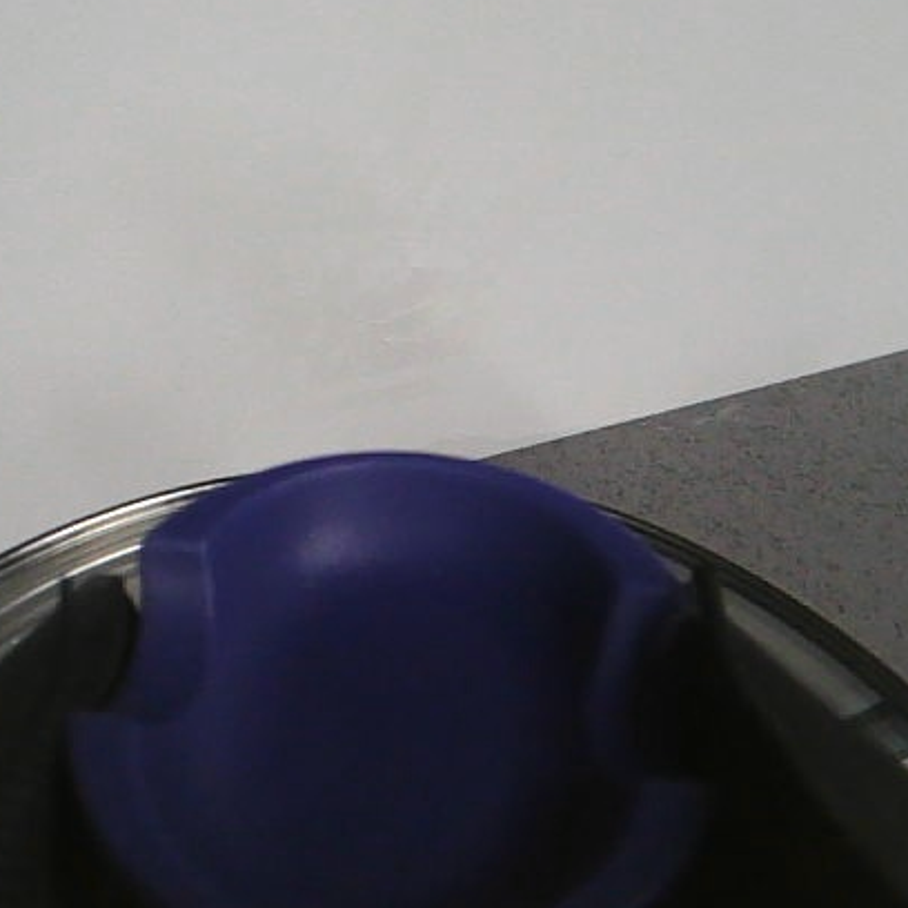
Operator: how far from the rounded dark blue knob at (386, 713) are the gripper tips right now
Robot: Roughly 0.3 inches.
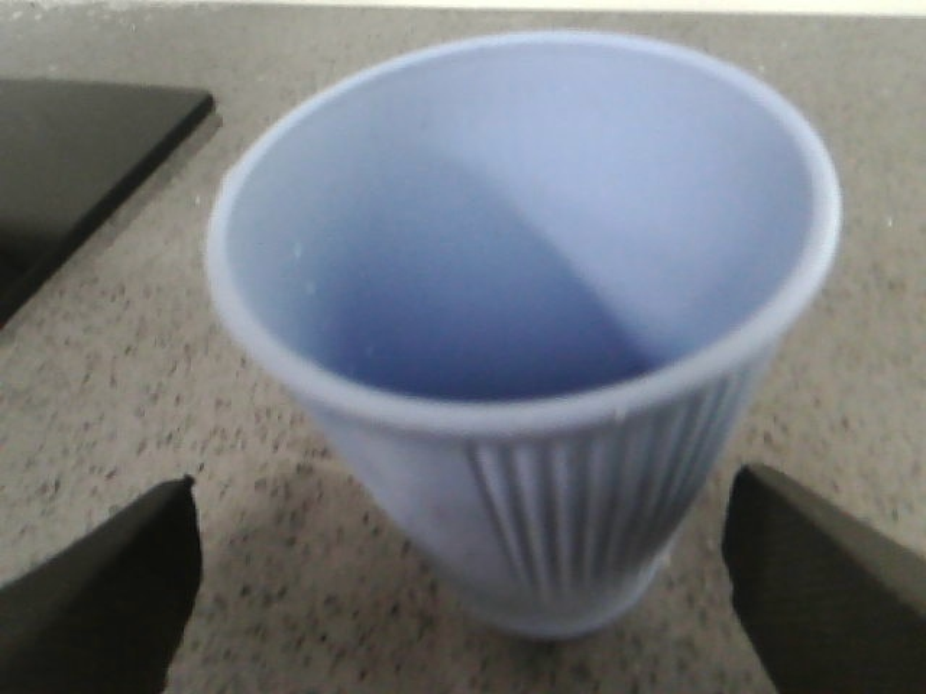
Operator: how far from the light blue ribbed cup at (523, 259) are the gripper tips right now
Robot: Roughly 2.2 inches.
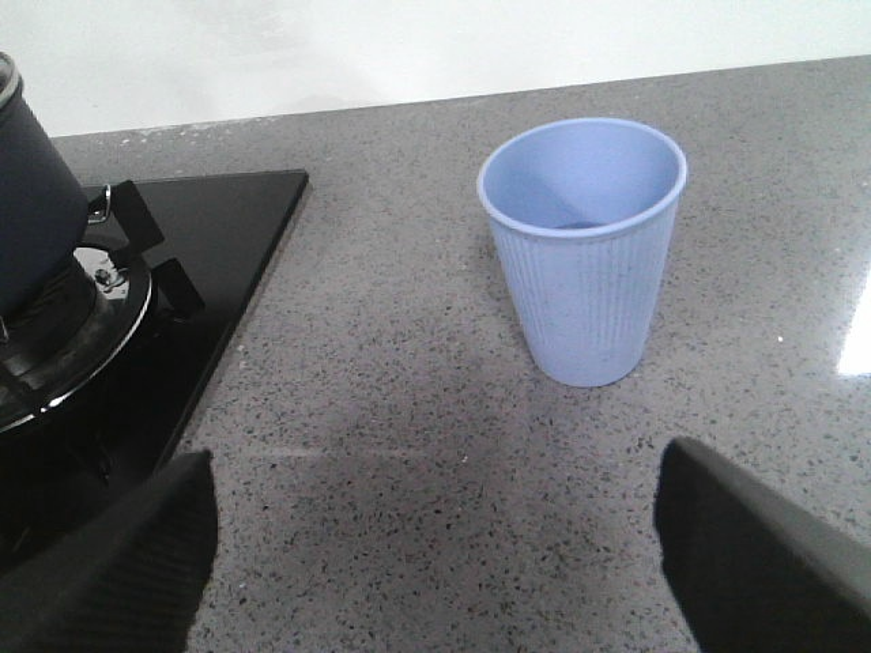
Operator: how far from the light blue ribbed cup at (579, 193) are the gripper tips right now
Robot: Roughly 9.0 inches.
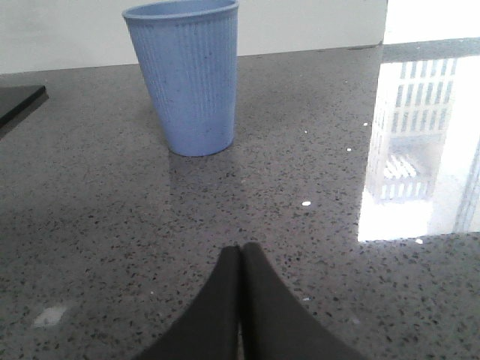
Operator: how far from the light blue ribbed cup at (184, 39) are the gripper tips right now
Robot: Roughly 6.9 inches.
